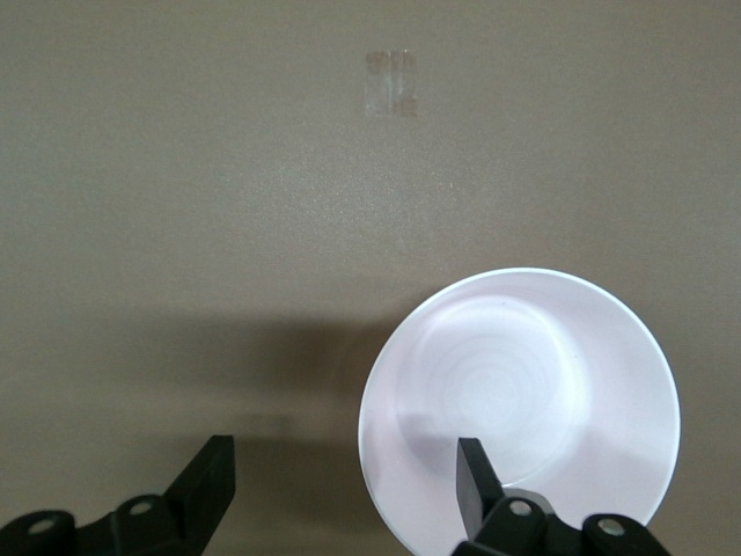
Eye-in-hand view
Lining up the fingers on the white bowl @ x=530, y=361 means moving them 8.0 centimetres right and 2.4 centimetres up.
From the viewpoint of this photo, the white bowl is 19.9 centimetres away.
